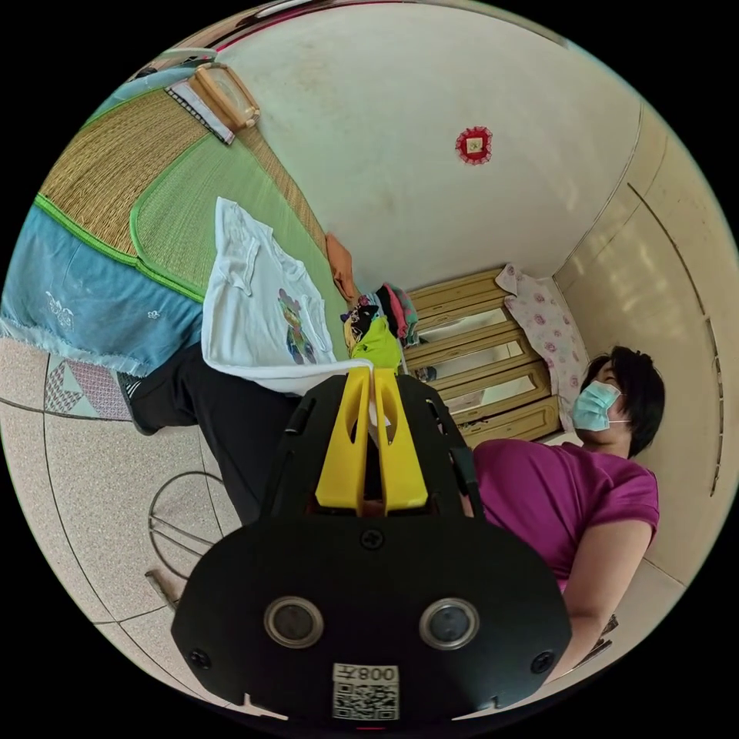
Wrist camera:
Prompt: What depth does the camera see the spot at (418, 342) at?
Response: 2117 mm

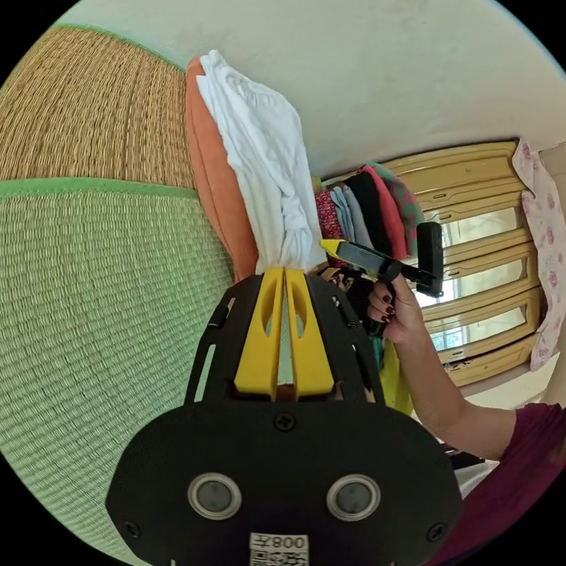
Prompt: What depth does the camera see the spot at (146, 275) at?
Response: 148 mm

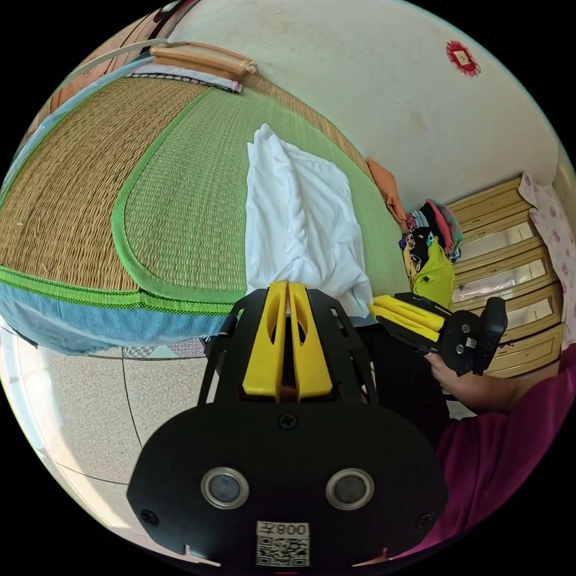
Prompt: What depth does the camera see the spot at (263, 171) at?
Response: 245 mm

